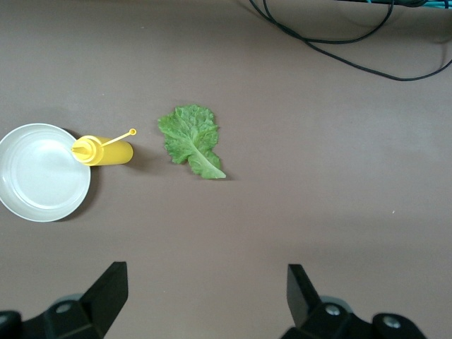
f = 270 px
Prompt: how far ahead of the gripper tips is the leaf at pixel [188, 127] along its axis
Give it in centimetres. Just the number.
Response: 39.6

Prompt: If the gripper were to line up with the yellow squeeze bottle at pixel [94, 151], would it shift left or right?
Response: left

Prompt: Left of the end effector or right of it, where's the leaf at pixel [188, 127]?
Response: left

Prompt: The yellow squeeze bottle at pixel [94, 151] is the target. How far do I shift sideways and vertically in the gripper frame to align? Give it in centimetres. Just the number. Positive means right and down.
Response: (-18.9, -5.9)

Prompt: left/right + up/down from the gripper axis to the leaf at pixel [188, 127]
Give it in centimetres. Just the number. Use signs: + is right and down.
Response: (-6.3, -10.1)

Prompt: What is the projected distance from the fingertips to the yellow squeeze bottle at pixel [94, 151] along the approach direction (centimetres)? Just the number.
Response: 26.2

